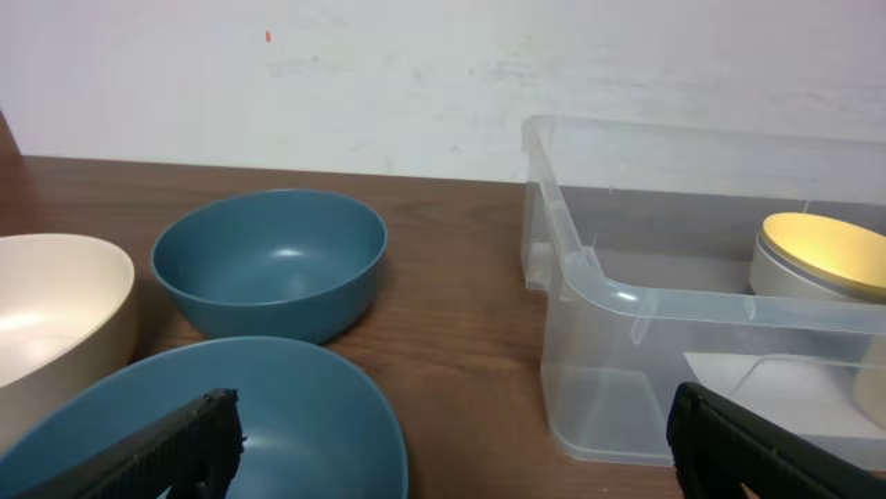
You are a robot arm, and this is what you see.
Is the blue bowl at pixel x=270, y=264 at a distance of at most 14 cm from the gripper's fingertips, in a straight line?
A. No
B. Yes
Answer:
A
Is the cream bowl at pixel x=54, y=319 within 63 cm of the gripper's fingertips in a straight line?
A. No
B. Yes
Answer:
B
